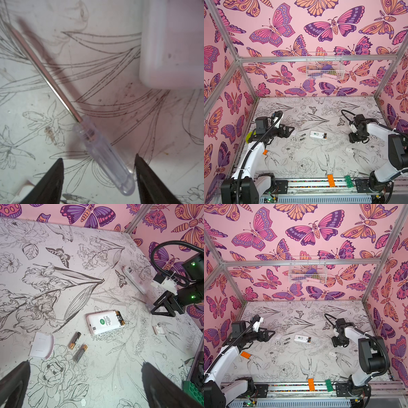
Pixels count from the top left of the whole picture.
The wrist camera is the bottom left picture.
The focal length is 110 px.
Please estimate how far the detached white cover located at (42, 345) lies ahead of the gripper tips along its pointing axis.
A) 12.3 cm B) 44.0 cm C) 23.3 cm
A
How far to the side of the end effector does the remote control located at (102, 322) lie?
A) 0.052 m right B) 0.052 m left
A
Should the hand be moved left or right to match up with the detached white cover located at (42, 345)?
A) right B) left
B
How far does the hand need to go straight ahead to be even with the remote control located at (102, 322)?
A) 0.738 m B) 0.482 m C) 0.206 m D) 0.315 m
C
